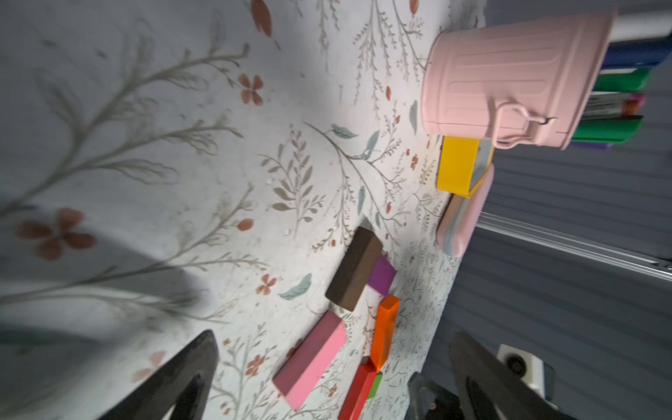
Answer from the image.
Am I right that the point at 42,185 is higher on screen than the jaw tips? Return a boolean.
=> True.
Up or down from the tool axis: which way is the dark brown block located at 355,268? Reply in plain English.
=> To aim directly at the dark brown block located at 355,268, the end effector must shift, in its own frame, down.
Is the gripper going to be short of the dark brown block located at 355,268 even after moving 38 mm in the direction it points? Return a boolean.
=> true
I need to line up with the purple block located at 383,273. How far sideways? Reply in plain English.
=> Measured left/right from the fingertips, the purple block located at 383,273 sits 47 mm to the right.
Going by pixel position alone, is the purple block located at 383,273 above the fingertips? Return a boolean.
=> True.
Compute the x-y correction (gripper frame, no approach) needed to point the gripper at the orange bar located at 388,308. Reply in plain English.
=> To center the orange bar located at 388,308 on the tool axis, the gripper moves 62 mm to the right and 130 mm down.
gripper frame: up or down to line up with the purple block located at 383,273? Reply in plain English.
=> To aim directly at the purple block located at 383,273, the end effector must shift, in its own frame, down.
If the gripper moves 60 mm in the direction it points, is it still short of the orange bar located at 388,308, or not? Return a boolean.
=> true
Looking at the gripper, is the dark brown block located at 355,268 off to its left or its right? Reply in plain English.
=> The side of the gripper that the dark brown block located at 355,268 is on is the right.
